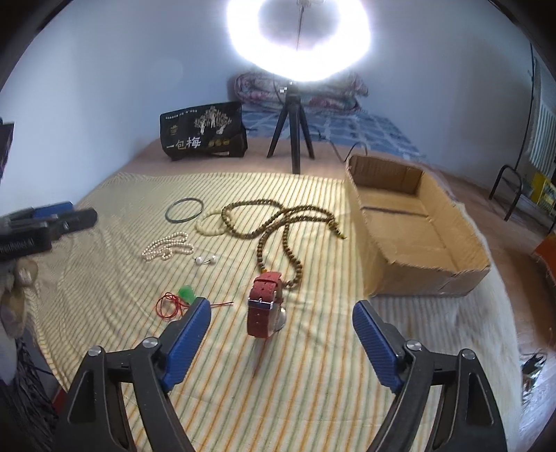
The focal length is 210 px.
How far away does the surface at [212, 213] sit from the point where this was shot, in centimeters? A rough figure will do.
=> Depth: 32 centimeters.
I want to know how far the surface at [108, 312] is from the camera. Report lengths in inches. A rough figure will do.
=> 8 inches or so.
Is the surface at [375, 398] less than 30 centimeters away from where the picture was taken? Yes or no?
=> yes
